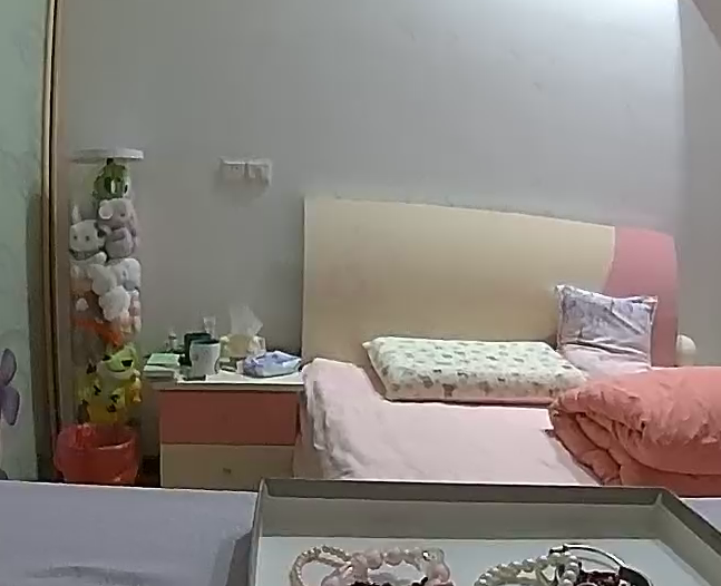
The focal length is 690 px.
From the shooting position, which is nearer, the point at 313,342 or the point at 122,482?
the point at 122,482

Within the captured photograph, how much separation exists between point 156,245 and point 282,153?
1.764 ft

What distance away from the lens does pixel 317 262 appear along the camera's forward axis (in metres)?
2.32

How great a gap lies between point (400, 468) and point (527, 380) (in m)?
0.71

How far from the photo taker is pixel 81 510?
1.492 ft

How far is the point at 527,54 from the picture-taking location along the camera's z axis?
2453 millimetres

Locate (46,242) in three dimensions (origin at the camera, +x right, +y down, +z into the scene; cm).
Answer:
(-104.6, -20.3, 216.0)

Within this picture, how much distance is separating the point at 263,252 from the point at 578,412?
3.985ft

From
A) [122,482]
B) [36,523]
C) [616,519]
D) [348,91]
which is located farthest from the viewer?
[348,91]

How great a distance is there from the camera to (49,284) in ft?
7.20

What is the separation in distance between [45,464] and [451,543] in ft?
6.56

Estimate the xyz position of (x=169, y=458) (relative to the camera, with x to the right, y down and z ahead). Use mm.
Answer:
(-587, 506, 2025)

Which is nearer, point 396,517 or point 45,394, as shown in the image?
point 396,517

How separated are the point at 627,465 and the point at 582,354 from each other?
37.55 inches

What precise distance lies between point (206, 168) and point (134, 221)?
1.092 ft

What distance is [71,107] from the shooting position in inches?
86.96

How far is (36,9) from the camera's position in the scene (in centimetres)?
196.8

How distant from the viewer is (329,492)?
464mm

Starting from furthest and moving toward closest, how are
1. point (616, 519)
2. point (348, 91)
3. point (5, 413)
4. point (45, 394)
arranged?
1. point (348, 91)
2. point (45, 394)
3. point (5, 413)
4. point (616, 519)

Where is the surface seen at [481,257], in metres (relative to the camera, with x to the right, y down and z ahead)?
(0.426, -0.131, 2.398)

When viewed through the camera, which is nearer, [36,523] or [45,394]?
[36,523]

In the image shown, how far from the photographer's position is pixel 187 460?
202.8cm

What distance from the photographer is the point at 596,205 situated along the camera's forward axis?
253.2 cm
